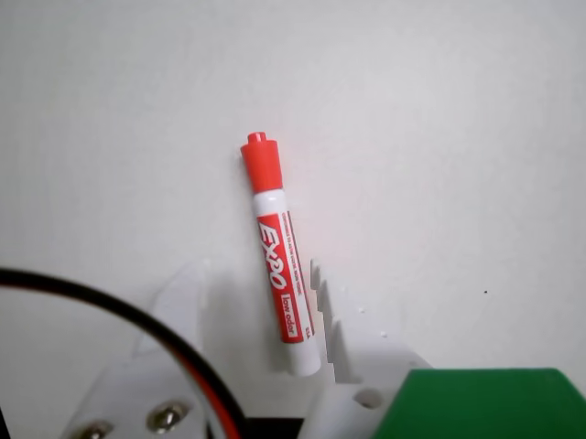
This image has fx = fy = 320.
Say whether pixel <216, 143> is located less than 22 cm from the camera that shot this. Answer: Yep
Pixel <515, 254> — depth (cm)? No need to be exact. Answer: 16 cm
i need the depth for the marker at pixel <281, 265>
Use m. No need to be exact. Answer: 0.15 m
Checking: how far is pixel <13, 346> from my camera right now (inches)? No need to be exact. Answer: 8 in
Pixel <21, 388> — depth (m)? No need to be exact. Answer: 0.20 m
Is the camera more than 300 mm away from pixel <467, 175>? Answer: Nope
